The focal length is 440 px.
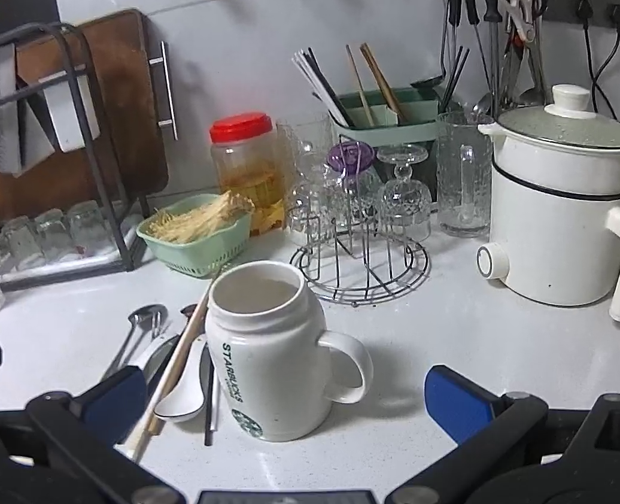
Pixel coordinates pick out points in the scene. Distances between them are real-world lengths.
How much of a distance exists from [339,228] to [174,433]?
0.323 metres

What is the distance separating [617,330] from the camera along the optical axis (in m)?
0.379

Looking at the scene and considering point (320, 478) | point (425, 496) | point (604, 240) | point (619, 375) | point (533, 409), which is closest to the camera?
point (425, 496)

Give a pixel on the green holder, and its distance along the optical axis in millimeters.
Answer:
(385, 118), 630 millimeters

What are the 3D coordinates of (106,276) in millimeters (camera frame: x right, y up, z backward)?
(-297, -35, -601)

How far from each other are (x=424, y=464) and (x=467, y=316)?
18.6 centimetres

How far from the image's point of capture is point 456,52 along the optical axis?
598mm

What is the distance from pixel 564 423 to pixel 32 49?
30.31 inches

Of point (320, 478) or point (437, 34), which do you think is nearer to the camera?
point (320, 478)

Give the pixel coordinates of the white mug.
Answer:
(274, 358)

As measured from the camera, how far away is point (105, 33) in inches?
22.55

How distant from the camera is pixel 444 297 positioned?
1.550 feet

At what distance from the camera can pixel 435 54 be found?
2.117 feet

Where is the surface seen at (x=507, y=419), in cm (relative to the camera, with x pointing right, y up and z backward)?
(4.1, -3.4, -7.9)

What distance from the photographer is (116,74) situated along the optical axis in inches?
23.34

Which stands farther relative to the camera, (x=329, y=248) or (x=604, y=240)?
(x=329, y=248)

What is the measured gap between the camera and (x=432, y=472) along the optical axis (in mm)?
62

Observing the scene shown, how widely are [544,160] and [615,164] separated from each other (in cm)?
7.3

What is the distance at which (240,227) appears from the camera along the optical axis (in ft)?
1.866
